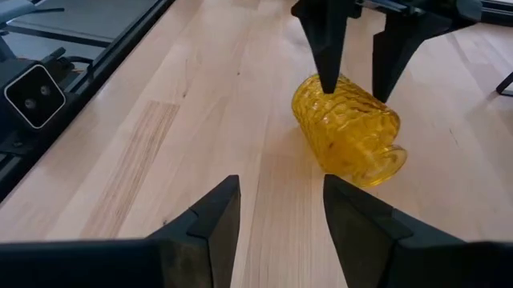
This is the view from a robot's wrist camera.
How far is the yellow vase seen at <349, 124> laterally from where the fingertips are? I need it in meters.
0.060 to the right
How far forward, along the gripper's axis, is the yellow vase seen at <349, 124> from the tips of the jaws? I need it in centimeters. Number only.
9.3
